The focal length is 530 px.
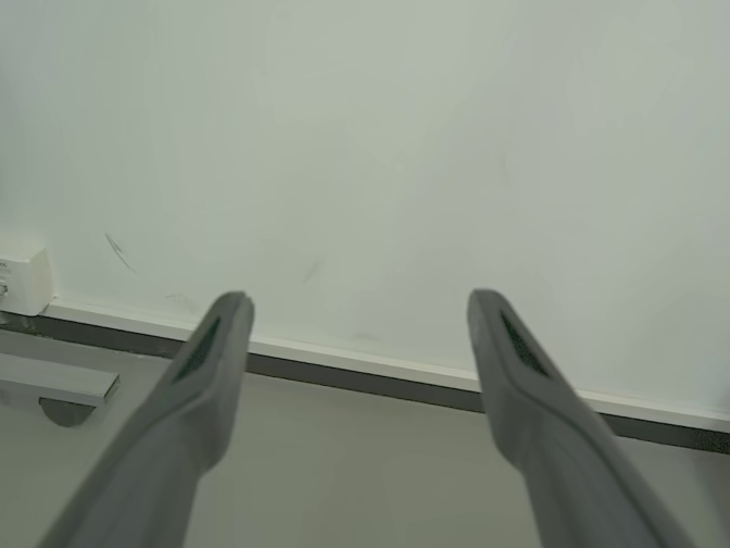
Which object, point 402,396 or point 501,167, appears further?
point 402,396

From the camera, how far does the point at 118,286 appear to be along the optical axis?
2.373ft

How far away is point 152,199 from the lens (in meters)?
0.650

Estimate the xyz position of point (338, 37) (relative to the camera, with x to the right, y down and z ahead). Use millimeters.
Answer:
(-28, -244, 540)

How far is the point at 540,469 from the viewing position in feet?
0.245

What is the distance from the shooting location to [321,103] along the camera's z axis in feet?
1.892

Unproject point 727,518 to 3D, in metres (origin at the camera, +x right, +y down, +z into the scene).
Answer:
(0.463, 0.312, 0.679)

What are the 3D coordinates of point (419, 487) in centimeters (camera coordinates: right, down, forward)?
(6.8, 26.5, 66.2)

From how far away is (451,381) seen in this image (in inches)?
29.65

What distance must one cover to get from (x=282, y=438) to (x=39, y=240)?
42.2 cm

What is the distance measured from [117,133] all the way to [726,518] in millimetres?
895

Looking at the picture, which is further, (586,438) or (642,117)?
(642,117)

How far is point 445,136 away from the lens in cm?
58.5

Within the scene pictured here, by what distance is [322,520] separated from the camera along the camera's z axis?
60.9 cm

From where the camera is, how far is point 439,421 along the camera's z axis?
2.495 ft

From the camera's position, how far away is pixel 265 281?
2.301ft

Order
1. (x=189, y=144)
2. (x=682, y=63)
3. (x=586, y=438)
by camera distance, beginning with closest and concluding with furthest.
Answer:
(x=586, y=438) → (x=682, y=63) → (x=189, y=144)

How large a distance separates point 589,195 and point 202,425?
60.7cm

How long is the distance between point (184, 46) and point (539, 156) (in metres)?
0.405

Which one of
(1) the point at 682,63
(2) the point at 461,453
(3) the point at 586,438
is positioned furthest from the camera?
(2) the point at 461,453

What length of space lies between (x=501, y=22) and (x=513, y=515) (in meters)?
0.558

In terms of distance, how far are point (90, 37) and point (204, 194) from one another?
208 mm

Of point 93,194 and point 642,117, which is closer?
point 642,117
